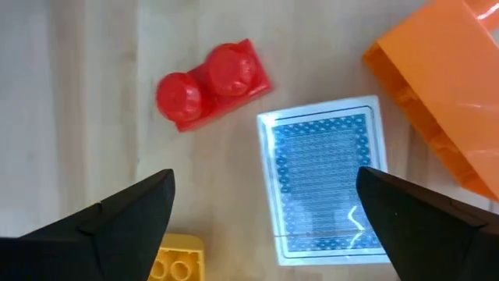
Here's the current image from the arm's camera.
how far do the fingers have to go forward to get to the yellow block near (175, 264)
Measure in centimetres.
Approximately 2.6cm.
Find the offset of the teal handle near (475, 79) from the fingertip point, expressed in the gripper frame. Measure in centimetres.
I don't see any teal handle in this image.
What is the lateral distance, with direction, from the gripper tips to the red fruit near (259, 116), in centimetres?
I can't tell, because I don't see any red fruit.
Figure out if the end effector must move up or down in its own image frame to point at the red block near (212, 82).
Up, in the image.
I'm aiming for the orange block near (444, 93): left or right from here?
Easy: right.
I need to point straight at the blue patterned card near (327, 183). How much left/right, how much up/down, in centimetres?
I'd say 3.3cm right and 1.6cm down.
